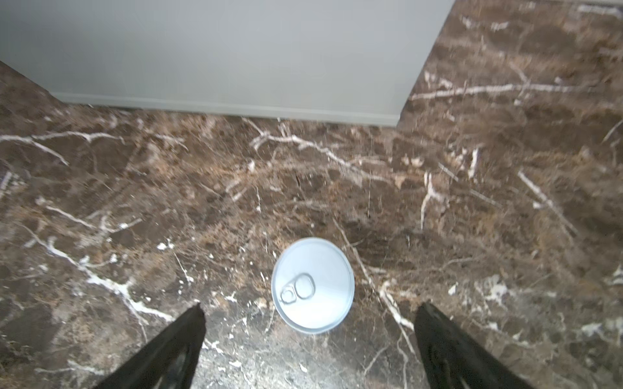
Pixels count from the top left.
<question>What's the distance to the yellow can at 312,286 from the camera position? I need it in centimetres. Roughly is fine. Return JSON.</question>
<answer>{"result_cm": 20}</answer>
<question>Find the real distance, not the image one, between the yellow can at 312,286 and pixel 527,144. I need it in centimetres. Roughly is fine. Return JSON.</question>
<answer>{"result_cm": 33}</answer>
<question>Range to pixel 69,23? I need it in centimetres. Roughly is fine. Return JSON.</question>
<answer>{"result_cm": 22}</answer>
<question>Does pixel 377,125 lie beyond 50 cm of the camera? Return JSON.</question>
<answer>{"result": false}</answer>
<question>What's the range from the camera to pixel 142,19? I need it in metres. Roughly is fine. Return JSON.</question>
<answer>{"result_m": 0.20}</answer>
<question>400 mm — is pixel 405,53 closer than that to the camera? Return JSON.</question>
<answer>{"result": true}</answer>
